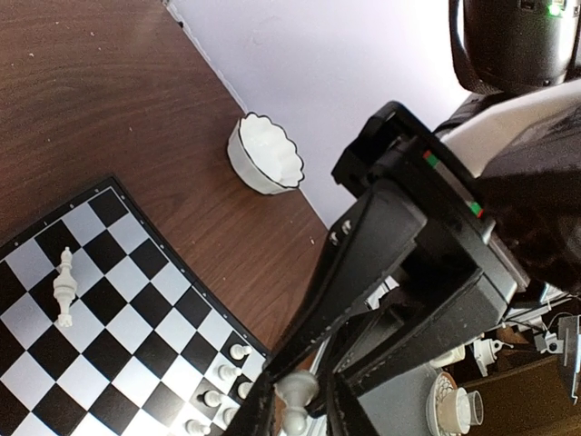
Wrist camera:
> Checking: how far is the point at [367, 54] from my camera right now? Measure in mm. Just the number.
465
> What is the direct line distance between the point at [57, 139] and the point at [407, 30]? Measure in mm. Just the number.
525
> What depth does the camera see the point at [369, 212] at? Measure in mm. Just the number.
93
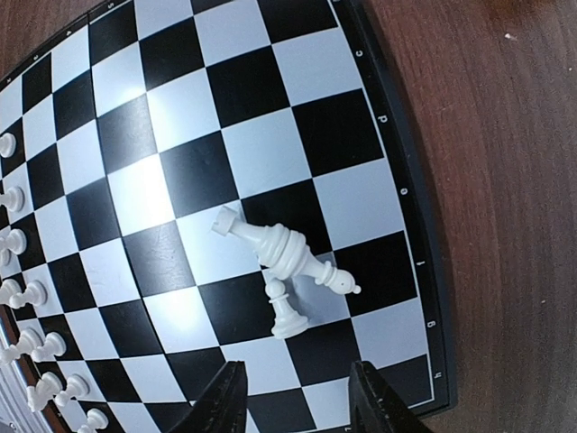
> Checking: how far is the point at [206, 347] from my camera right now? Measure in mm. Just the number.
135
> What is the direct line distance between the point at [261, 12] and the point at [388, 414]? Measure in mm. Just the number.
160
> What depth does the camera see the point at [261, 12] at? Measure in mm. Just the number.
121
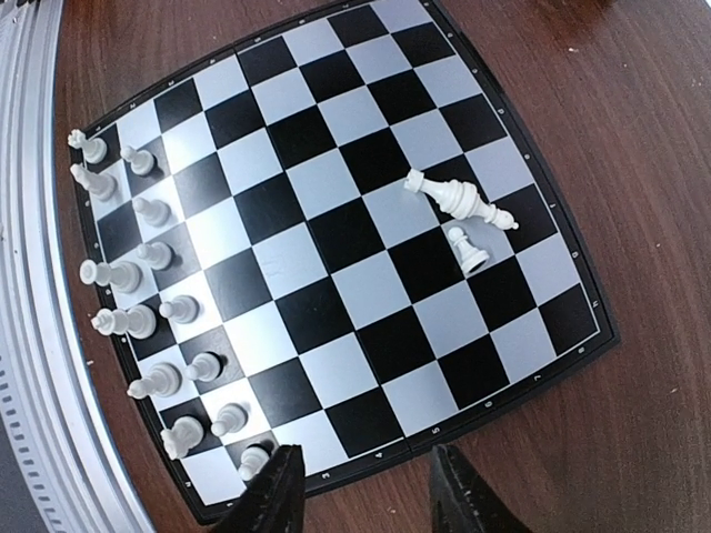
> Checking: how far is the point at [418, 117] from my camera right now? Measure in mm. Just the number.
204
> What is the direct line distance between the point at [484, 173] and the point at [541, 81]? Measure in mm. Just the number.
99
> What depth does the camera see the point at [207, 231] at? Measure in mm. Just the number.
199
